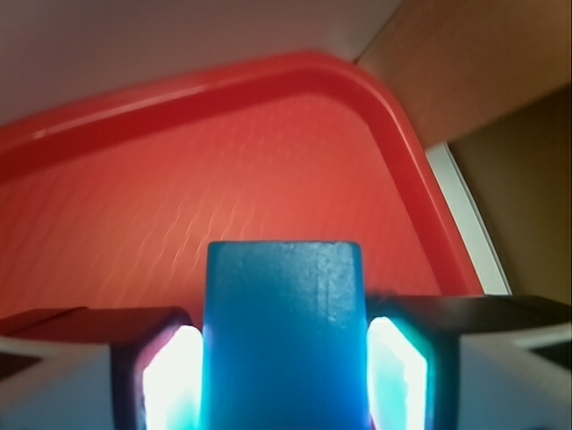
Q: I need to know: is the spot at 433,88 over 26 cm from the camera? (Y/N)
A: N
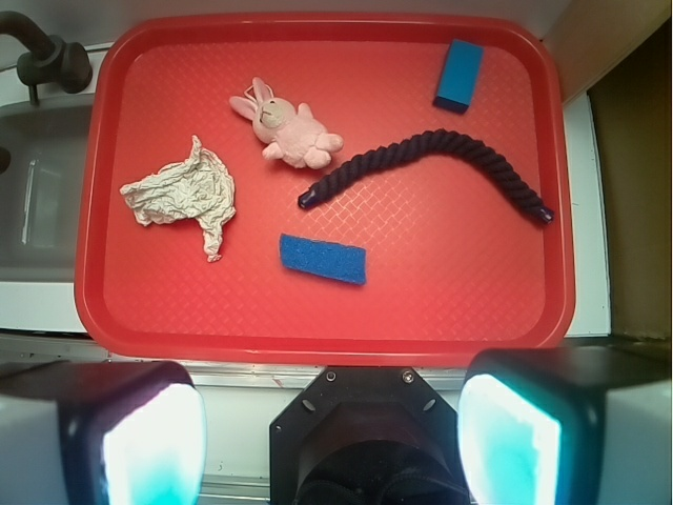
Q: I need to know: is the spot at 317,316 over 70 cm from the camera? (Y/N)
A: N
